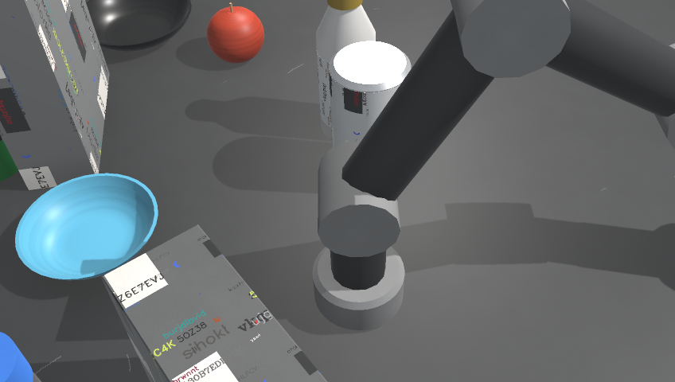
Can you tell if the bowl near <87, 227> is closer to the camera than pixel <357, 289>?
no
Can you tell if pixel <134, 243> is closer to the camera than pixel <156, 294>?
no
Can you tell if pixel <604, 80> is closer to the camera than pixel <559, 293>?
yes
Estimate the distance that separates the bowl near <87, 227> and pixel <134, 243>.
About 52 mm.
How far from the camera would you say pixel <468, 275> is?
The depth is 549 mm.
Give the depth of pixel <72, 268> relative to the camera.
About 559 mm.
